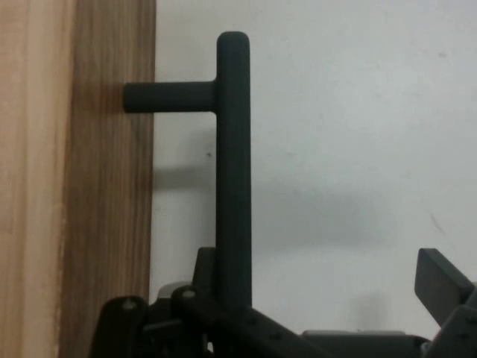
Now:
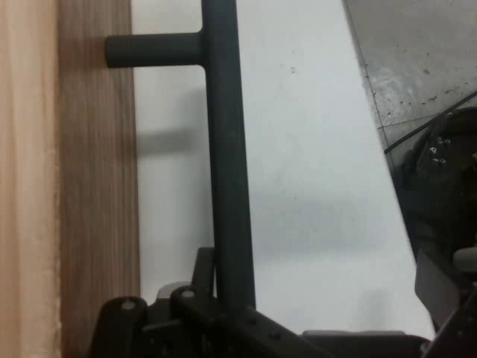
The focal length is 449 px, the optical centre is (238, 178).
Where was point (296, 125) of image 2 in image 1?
out of view
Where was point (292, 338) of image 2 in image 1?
on the gripper
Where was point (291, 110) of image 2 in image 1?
out of view
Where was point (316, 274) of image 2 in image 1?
out of view
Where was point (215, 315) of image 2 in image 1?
on the gripper
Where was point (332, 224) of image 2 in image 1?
out of view
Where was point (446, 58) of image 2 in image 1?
out of view
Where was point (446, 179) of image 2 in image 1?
out of view
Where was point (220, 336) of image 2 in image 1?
on the gripper
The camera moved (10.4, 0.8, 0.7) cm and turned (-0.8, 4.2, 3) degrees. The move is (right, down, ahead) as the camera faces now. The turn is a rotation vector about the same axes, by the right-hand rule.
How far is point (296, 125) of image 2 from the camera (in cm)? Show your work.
Match in image 1: out of view, so can't triangulate
Depth by eye ≈ 25.6 cm
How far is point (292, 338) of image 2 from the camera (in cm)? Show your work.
Match in image 1: it moves with the camera, so can't triangulate
Depth by eye ≈ 10.0 cm
